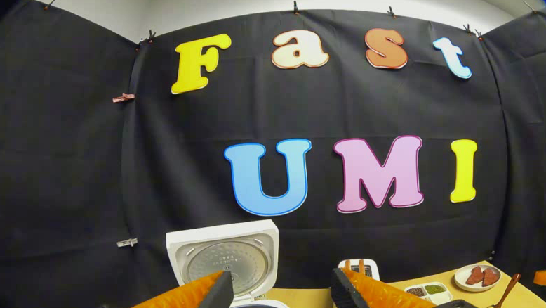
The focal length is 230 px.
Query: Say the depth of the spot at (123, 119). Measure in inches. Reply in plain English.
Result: From the viewpoint of this photo, the spot at (123, 119) is 35.1 in away.
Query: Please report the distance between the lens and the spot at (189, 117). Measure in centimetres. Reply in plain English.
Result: The distance between the lens and the spot at (189, 117) is 87.7 cm.
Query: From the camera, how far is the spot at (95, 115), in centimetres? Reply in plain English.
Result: The spot at (95, 115) appears at a camera distance of 73.5 cm.
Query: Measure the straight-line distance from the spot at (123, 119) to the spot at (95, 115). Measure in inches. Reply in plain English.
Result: The actual distance between the spot at (123, 119) and the spot at (95, 115) is close to 6.5 in.
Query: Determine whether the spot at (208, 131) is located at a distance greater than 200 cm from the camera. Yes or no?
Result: No.
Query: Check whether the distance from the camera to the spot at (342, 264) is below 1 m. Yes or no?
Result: Yes.
